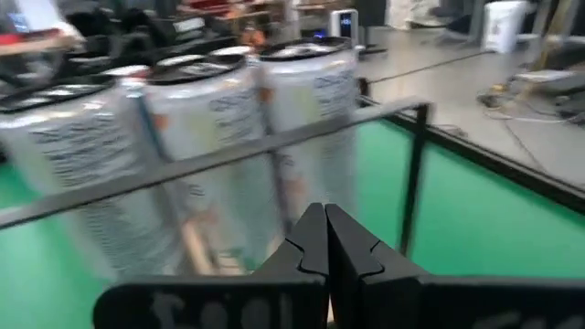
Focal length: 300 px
What's the camera's distance to the point at (x=60, y=232)? (Unit: metres) Just the number. Answer: 0.37
Can you tell if the point at (x=465, y=128) is closer to the camera than the point at (x=558, y=194)? Answer: No.
How much distance lies between the point at (x=60, y=232) and the point at (x=426, y=69), point to point? (Unit: metres) Just the number. Answer: 4.27
distance the point at (x=465, y=128) and the point at (x=466, y=26)
(Unit: metres) Just the number. Answer: 2.49
Along the viewing direction, how far away is the point at (x=426, y=69)? (Unit: metres) Just the number. Answer: 3.89
Find the distance between the point at (x=526, y=75) and the camera. (Unit: metres) Just the number. Answer: 3.11
What's the depth of the point at (x=429, y=213) in this frame? (Unit: metres) Just the number. Answer: 0.33
